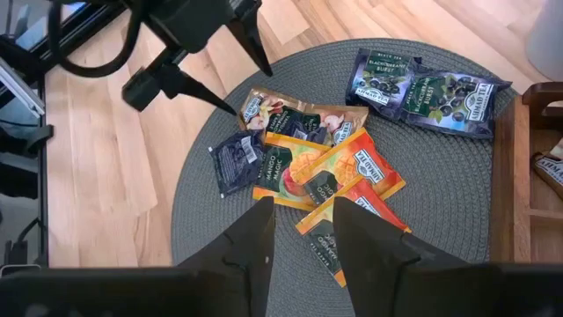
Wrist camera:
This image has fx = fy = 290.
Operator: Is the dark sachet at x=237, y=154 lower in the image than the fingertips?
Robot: No.
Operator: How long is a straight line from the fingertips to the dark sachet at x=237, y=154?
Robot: 22.0 cm.
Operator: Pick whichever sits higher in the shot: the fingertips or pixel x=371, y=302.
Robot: The fingertips.
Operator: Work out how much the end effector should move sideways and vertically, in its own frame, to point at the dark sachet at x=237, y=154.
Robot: 5.7 cm left, 5.1 cm down.
